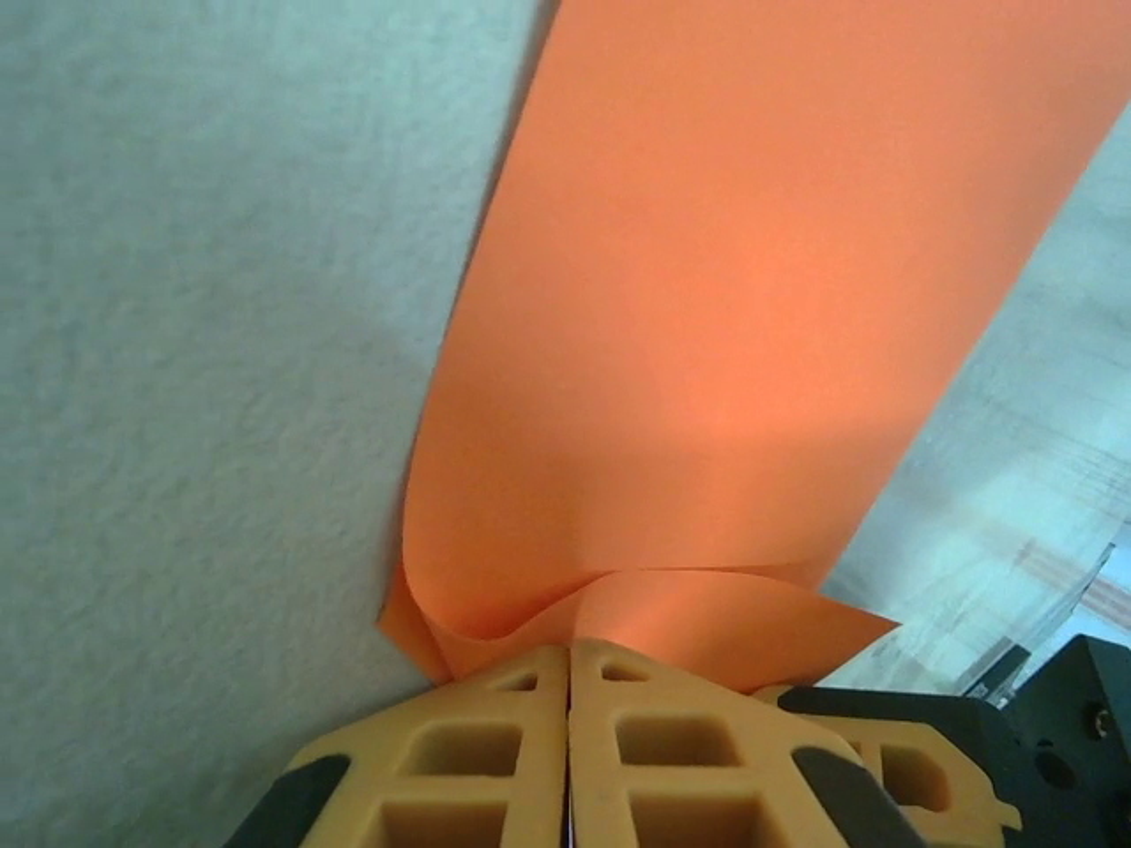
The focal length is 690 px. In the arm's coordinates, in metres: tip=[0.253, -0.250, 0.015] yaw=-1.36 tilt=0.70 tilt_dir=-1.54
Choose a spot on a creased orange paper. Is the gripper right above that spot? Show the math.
Creased orange paper: pixel (767, 212)
Spot straight below the gripper: (557, 664)
Gap right in the picture: about 0.027 m
Gap up in the picture: about 0.058 m
Picture right, in the arm's axes = (cos(yaw), sin(yaw)) = (cos(-1.36), sin(-1.36)) = (0.209, -0.978)
Picture up, in the arm's axes = (-sin(yaw), cos(yaw)) = (0.978, 0.209)
Move = gap right * picture right + gap up * picture up = 0.027 * (0.209, -0.978) + 0.058 * (0.978, 0.209) = (0.062, -0.014) m
Goal = tip + move = (0.253, -0.250) + (0.062, -0.014) = (0.315, -0.264) m
Length of the move = sqrt(0.062^2 + (-0.014)^2) = 0.064 m
Lined up (within 0.02 m)? 0.064 >= 0.02, so no
